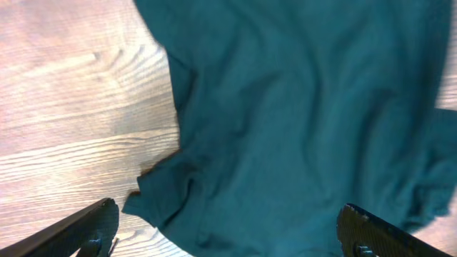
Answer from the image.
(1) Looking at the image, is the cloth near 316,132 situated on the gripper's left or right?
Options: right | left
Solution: right
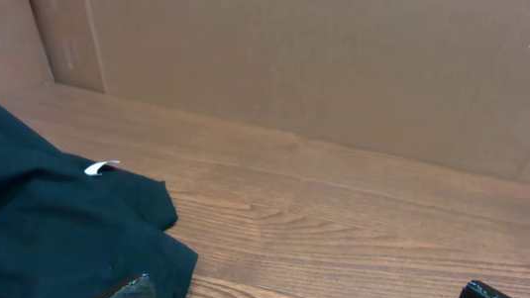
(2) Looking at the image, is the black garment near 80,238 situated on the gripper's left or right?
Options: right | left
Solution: left
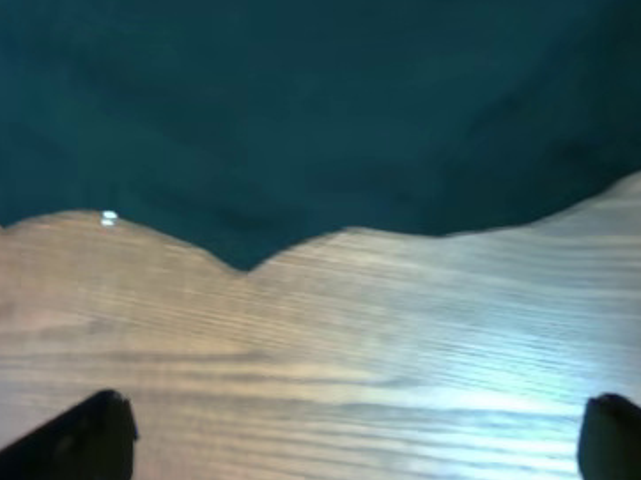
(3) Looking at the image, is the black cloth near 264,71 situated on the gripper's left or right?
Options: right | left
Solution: left
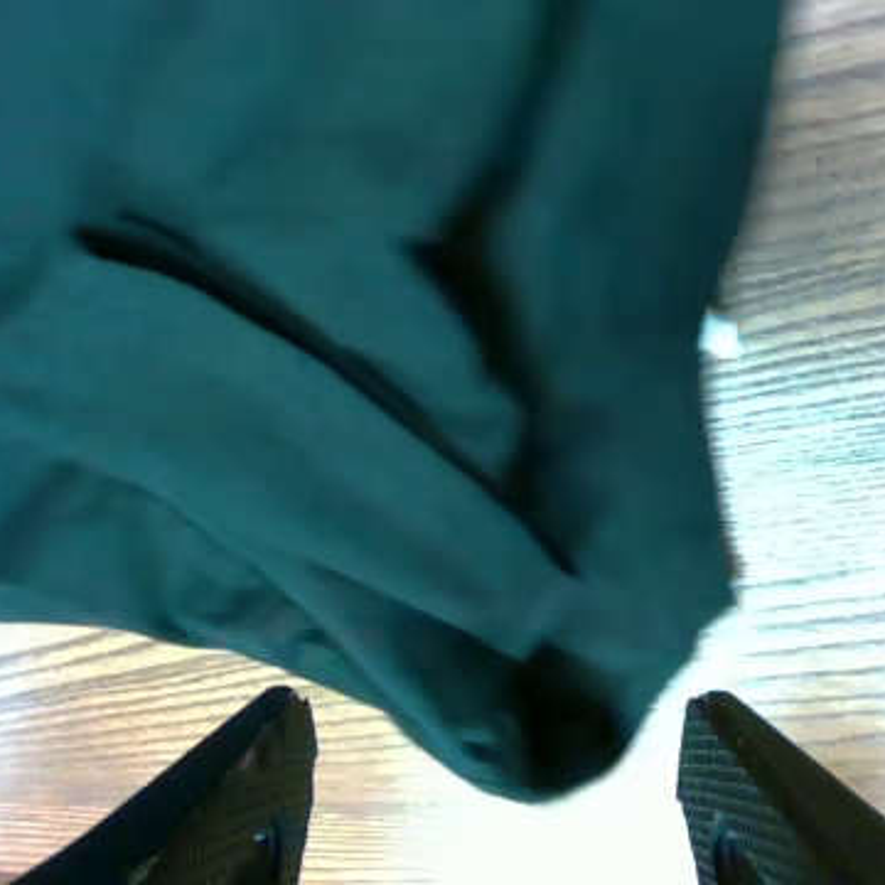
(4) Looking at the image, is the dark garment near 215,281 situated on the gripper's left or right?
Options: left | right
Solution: left
